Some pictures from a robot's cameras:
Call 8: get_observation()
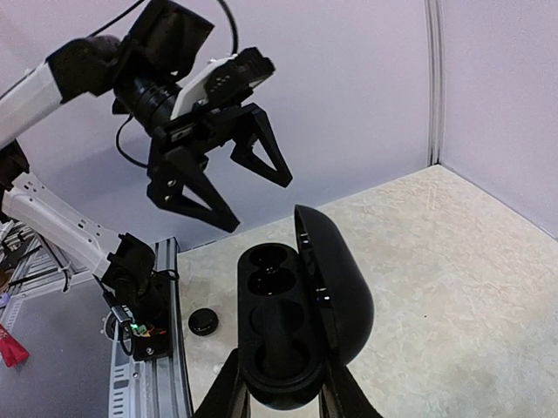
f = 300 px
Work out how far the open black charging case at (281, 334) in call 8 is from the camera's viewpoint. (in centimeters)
7.6 cm
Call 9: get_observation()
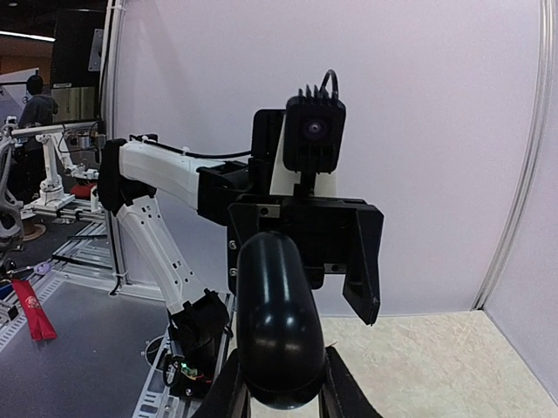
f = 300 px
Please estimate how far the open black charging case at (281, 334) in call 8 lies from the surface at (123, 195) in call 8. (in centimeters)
60.8 cm
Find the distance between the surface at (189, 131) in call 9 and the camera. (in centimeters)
56.7 cm
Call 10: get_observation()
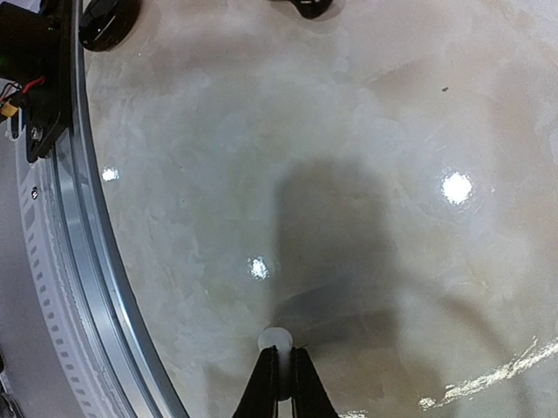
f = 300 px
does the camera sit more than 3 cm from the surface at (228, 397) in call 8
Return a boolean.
true
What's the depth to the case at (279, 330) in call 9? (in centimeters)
6.8 cm
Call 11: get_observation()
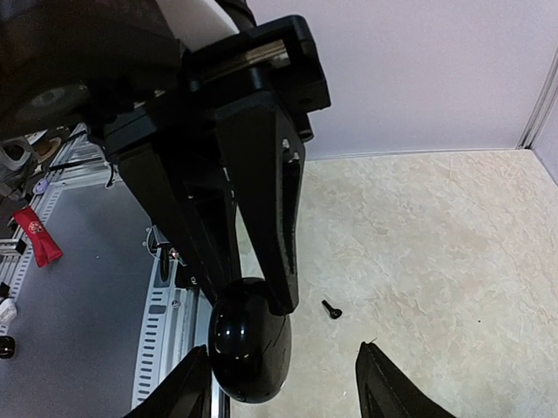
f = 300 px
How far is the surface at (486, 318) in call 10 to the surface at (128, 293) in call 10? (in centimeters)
16.3 cm
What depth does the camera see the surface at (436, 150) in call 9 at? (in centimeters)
58.7 cm
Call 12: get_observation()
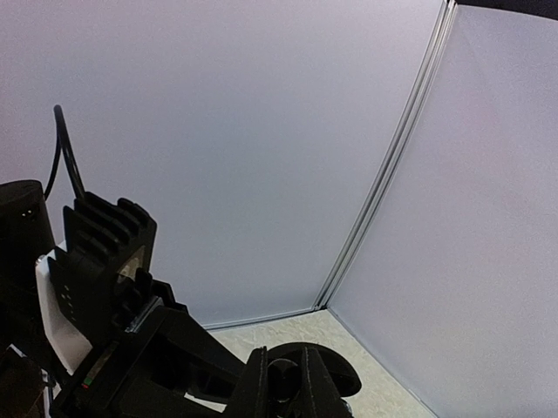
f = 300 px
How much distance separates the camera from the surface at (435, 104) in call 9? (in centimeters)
55.0 cm
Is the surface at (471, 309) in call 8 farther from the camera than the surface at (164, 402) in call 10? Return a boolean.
true
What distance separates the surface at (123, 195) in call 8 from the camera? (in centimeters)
57.8 cm
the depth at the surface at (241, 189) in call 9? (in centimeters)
31.0 cm
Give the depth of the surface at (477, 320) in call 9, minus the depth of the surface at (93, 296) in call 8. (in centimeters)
13.0 cm
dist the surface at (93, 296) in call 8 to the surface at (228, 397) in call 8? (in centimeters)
62.0 cm
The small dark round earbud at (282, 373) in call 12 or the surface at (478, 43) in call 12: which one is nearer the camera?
the small dark round earbud at (282, 373) in call 12
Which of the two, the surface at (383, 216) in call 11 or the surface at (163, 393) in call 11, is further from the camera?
the surface at (383, 216) in call 11
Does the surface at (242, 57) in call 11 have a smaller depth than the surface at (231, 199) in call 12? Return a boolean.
true
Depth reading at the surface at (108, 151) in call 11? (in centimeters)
10.0 cm
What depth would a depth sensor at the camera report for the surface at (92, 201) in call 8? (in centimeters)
55.9 cm
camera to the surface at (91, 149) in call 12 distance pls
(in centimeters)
36.1 cm
